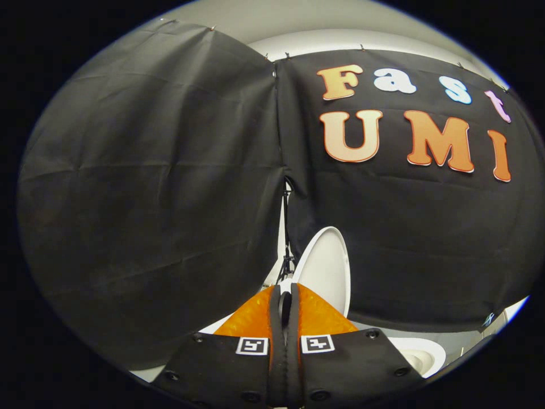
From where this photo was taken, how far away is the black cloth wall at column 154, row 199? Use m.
roughly 0.579 m

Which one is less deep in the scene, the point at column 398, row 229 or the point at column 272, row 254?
the point at column 398, row 229

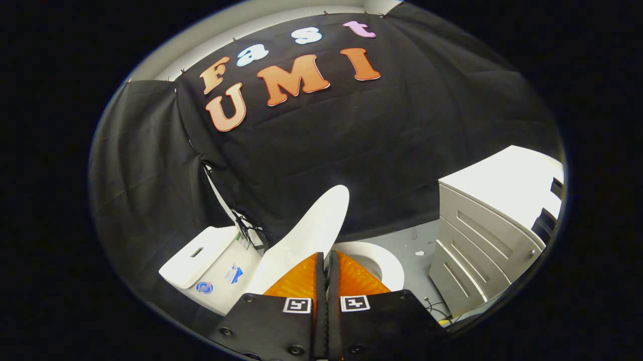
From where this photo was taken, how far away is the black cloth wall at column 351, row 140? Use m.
roughly 0.883 m

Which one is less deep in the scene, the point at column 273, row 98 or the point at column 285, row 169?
the point at column 273, row 98

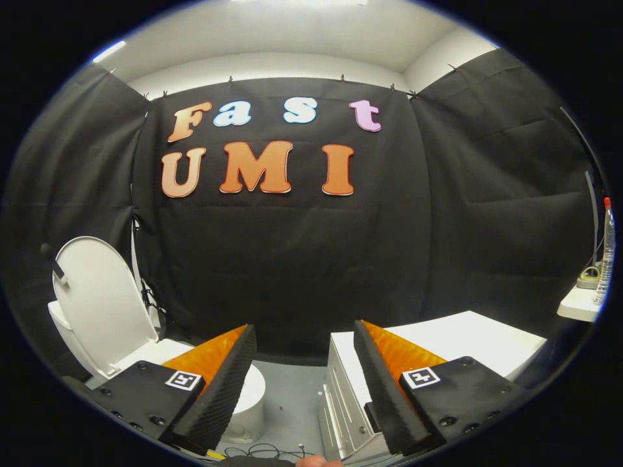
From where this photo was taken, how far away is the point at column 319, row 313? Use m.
roughly 1.072 m

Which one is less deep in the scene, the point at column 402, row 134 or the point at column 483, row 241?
the point at column 483, row 241

